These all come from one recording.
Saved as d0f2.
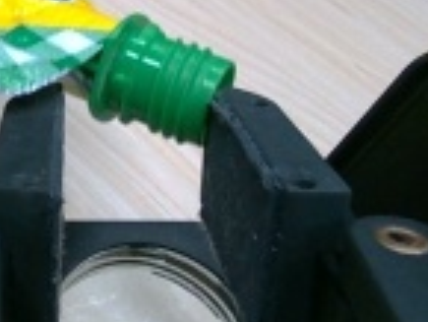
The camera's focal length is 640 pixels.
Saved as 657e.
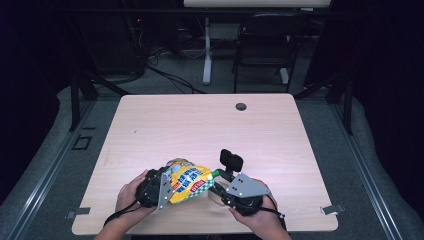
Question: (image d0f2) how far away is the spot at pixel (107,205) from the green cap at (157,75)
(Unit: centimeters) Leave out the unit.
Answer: 20.3

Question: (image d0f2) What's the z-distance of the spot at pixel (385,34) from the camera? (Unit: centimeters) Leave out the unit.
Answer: 49.9

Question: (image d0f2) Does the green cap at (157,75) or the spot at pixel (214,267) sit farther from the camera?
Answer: spot at pixel (214,267)

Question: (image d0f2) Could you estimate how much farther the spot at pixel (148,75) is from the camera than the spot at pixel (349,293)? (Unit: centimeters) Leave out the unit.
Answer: 2.7

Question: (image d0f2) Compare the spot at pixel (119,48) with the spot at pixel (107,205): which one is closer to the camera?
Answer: spot at pixel (119,48)

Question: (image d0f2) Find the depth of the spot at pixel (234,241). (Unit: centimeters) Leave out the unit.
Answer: 9.2

